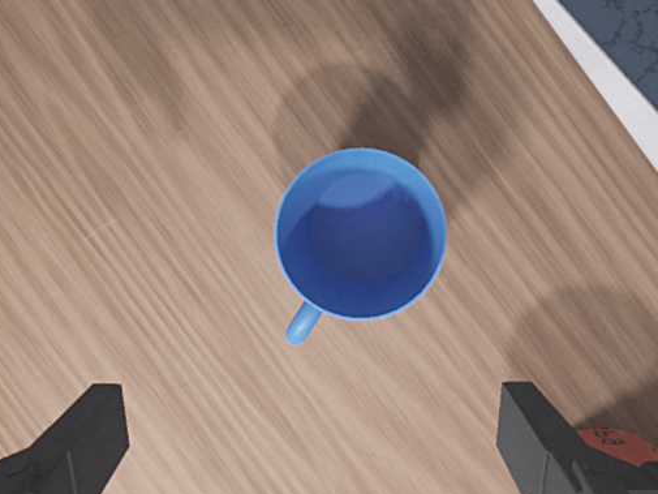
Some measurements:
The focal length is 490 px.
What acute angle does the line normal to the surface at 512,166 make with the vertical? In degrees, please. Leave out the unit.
0
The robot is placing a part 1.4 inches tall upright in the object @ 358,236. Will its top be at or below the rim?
yes
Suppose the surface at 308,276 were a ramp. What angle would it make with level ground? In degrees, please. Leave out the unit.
86
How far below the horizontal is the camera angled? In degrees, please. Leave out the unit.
81
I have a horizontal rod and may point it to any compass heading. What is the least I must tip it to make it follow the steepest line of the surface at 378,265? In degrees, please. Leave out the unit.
0
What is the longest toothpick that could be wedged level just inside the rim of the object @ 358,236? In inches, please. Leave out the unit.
2.7
